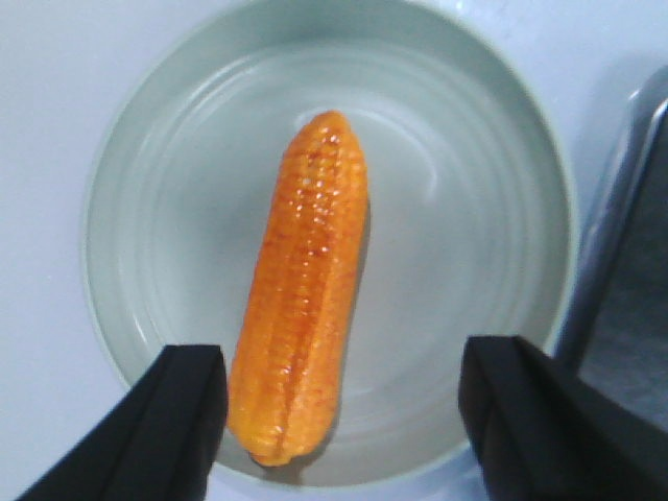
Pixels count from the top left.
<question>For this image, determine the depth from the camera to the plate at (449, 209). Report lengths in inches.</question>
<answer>9 inches</answer>
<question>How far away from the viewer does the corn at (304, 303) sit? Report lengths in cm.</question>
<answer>19 centimetres</answer>
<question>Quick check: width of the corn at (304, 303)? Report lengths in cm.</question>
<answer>4 centimetres</answer>
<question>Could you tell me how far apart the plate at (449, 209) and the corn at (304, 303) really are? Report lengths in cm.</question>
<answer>8 centimetres</answer>
